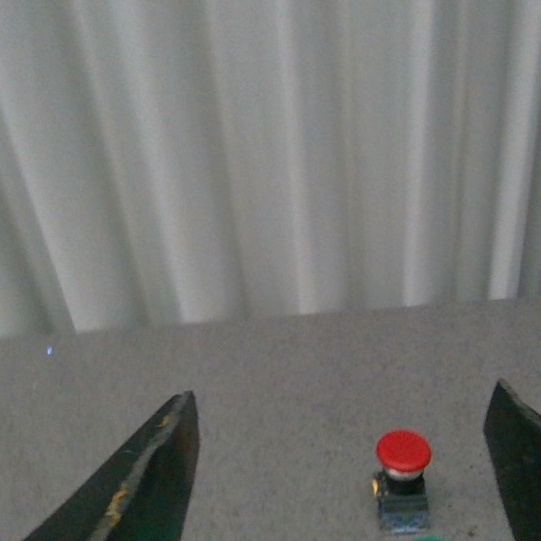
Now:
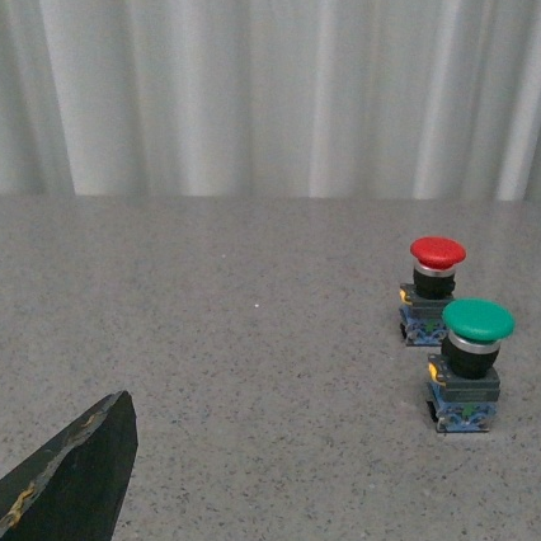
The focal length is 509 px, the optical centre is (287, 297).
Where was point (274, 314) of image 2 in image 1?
[257, 495]
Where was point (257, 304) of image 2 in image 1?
[240, 481]
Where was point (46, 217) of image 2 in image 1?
[47, 366]
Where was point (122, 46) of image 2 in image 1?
[104, 193]
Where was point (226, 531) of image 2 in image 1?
out of view
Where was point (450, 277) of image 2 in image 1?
[419, 476]
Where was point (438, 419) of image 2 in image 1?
out of view
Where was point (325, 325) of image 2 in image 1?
[305, 509]
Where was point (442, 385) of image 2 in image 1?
out of view
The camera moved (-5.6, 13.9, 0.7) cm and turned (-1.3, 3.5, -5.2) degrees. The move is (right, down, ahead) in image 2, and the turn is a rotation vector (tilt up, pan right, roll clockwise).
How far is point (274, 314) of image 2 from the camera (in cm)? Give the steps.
Match in image 1: (257, 495)
Lens distortion: small
With the camera's turn undone = (257, 495) rotated by (1.3, -3.5, 5.2) degrees = (209, 478)
Parallax in y = 478 - 314 = 164 px
Pixels from centre = 478 - 297 = 181 px
Depth = (focal length · move down - pixels from centre · move ahead) / parallax = (509 · 13.9 - 181 · 0.7) / 164 = (7075.1 - 126.7) / 164 = 6948.4 / 164 = 42.4 cm
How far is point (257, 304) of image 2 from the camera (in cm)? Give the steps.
Match in image 1: (240, 481)
Lens distortion: small
With the camera's turn undone = (240, 481) rotated by (1.3, -3.5, 5.2) degrees = (193, 463)
Parallax in y = 463 - 304 = 159 px
Pixels from centre = 463 - 297 = 166 px
Depth = (focal length · move down - pixels from centre · move ahead) / parallax = (509 · 13.9 - 166 · 0.7) / 159 = (7075.1 - 116.2) / 159 = 6958.9 / 159 = 43.8 cm
